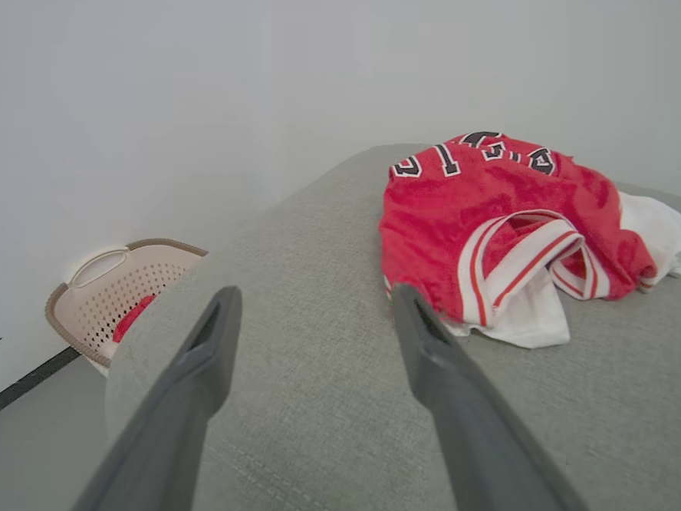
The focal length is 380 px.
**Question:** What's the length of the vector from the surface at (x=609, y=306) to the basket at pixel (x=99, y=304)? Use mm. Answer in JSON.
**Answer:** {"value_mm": 751}

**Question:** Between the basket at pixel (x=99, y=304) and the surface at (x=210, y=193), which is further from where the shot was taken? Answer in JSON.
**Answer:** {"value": "surface at (x=210, y=193)"}

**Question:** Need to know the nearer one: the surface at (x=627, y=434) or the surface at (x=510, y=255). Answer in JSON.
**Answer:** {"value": "surface at (x=627, y=434)"}

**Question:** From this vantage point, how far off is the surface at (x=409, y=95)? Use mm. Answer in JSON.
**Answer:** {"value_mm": 656}

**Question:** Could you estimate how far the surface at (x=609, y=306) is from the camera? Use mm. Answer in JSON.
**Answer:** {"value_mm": 262}

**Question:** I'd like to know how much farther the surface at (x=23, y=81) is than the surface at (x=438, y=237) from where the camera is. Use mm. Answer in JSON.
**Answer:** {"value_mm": 184}

